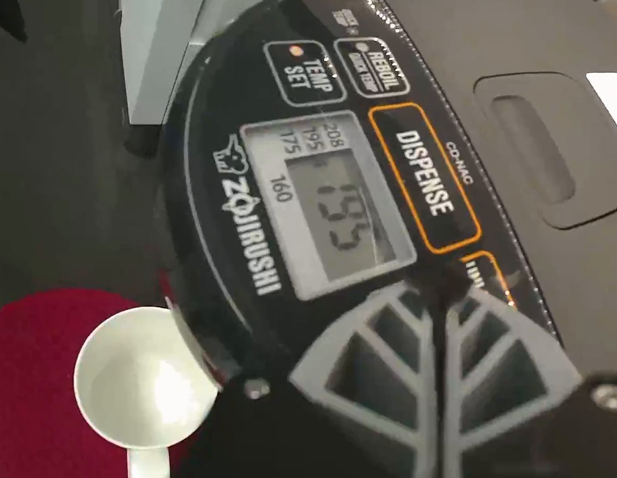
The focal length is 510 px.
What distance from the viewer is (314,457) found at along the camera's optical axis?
0.070 m

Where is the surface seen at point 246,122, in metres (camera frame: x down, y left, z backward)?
(-0.028, 0.016, -0.125)

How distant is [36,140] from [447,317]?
43.8cm

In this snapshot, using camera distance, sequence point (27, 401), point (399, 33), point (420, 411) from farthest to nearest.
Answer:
point (27, 401) → point (399, 33) → point (420, 411)

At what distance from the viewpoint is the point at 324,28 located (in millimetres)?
147

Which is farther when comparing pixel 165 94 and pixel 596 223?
pixel 165 94

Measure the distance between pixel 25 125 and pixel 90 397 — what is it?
0.831 ft

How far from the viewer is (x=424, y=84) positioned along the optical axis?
0.147 meters

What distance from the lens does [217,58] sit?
0.432 feet

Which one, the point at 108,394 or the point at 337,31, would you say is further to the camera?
the point at 108,394

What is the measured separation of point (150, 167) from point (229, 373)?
1.266 ft

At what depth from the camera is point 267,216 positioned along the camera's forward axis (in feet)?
0.388

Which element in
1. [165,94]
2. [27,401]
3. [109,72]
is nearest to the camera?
[27,401]

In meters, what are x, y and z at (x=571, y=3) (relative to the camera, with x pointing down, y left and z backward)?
(-0.116, -0.128, -0.218)

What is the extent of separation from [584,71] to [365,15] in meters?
0.097

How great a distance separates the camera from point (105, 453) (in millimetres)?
369

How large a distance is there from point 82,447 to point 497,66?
0.358 m

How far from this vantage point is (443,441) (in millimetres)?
68

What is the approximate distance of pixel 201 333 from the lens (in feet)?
0.387

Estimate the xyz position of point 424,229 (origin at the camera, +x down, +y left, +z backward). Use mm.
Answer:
(-2, -28, -127)

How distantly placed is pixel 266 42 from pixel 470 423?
110 mm

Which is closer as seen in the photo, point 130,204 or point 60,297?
point 60,297

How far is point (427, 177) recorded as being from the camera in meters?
0.133
